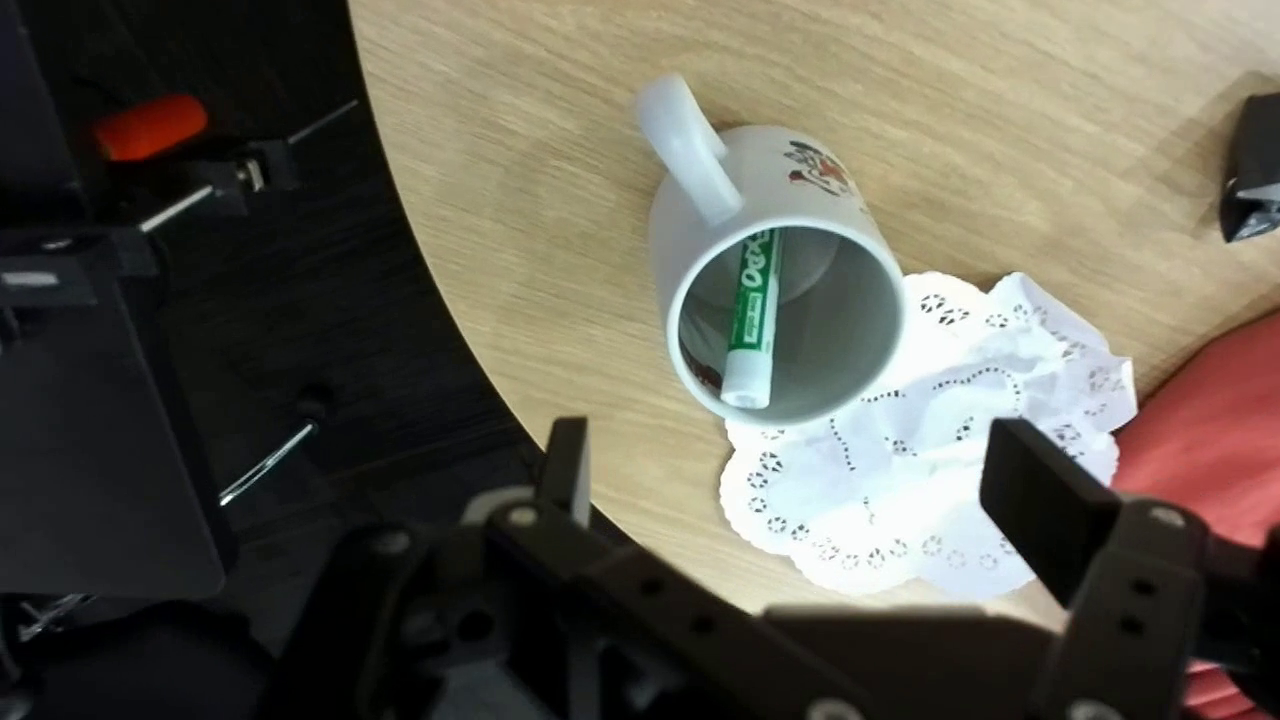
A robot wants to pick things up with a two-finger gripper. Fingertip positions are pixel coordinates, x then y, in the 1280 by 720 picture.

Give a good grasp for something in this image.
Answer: [[652, 259], [898, 232]]

